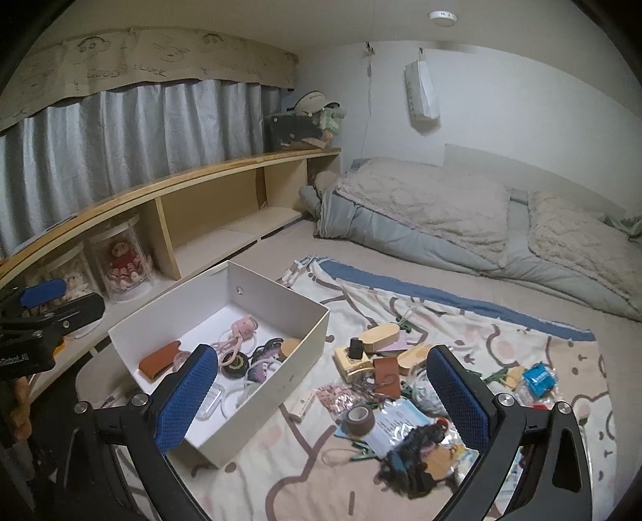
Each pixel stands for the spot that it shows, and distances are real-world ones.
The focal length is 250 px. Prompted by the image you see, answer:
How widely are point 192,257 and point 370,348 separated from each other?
0.618 m

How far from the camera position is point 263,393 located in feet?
0.941

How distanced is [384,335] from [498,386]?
0.246 m

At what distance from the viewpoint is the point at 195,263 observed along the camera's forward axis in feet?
2.302

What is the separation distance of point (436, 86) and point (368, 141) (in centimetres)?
47.6

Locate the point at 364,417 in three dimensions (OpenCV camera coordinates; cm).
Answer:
(5.8, 19.9, 30.4)

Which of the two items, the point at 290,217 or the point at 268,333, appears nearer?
the point at 268,333

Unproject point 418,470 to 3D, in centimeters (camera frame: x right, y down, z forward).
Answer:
(12.2, 25.1, 22.8)

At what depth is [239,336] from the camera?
439 mm

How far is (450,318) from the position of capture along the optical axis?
19.90 inches

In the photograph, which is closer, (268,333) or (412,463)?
(412,463)

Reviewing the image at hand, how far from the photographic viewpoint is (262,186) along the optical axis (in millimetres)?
1146

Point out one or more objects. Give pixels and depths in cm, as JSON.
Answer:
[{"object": "brown pouch", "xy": [161, 361], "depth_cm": 36.5}, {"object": "patterned blanket", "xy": [502, 341], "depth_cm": 43.5}, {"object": "white box", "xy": [297, 361], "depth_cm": 35.3}, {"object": "brown leather case", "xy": [386, 375], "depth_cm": 40.0}]

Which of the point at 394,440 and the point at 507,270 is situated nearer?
the point at 394,440

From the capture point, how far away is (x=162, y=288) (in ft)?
1.920

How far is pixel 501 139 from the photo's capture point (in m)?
0.788

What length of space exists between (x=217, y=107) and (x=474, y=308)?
3.874 feet

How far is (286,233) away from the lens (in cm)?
95.2
